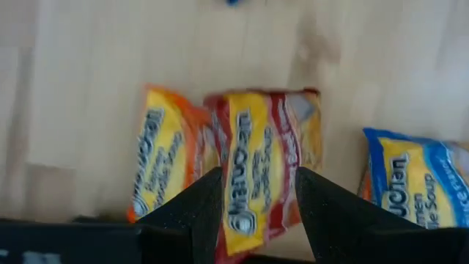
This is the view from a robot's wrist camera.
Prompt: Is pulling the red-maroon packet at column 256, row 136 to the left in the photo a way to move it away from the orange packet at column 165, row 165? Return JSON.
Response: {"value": "no"}

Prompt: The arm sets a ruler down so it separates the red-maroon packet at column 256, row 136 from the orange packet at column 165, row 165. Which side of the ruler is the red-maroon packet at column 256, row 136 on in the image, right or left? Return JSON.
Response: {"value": "right"}

